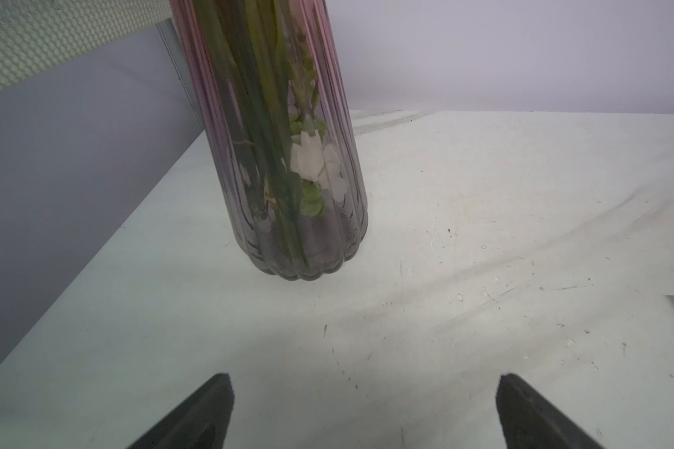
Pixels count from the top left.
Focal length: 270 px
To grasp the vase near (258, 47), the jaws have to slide left.
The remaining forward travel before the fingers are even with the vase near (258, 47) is 7 cm.
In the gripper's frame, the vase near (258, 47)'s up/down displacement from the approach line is 10 cm up.
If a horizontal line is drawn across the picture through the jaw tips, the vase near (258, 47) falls above it.
